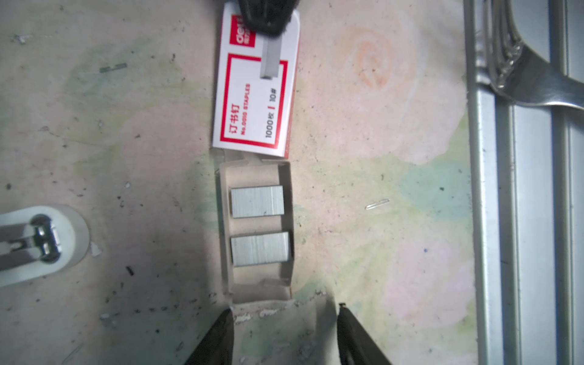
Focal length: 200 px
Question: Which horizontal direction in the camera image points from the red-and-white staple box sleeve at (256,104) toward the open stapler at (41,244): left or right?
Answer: left

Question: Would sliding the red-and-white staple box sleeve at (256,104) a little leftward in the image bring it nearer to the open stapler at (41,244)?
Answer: yes

